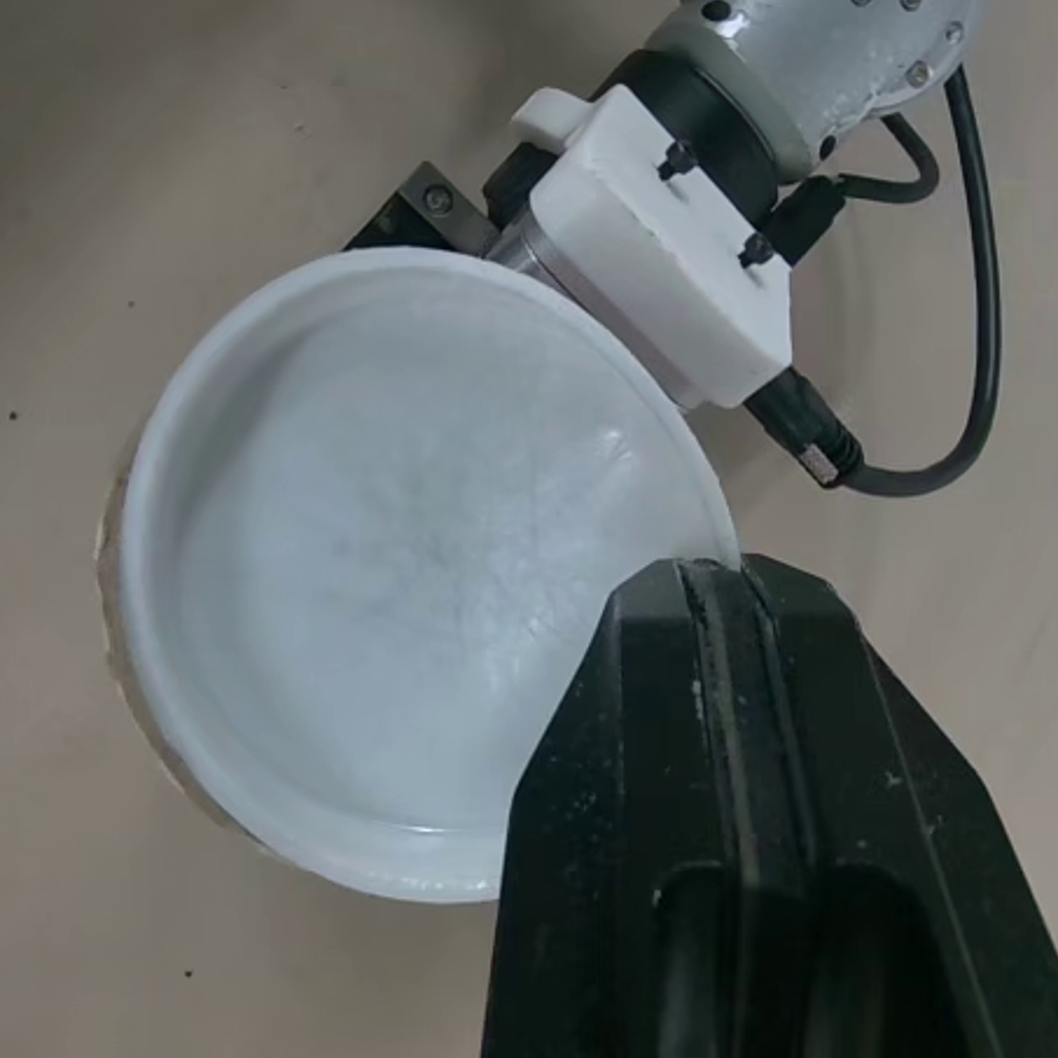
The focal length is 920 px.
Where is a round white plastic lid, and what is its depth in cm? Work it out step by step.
Location: (405, 472)
Edges: (215, 799), (573, 306)
Size in pixels = √((573 - 215)² + (799 - 306)²) = 609 px
Actual size ≈ 6.2 cm
Distance = focal length · actual size / size in pixels = 920 · 6.2 / 609 = 9.4 cm
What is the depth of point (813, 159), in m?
0.200
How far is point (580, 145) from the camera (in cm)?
12.6
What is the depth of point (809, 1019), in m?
0.061
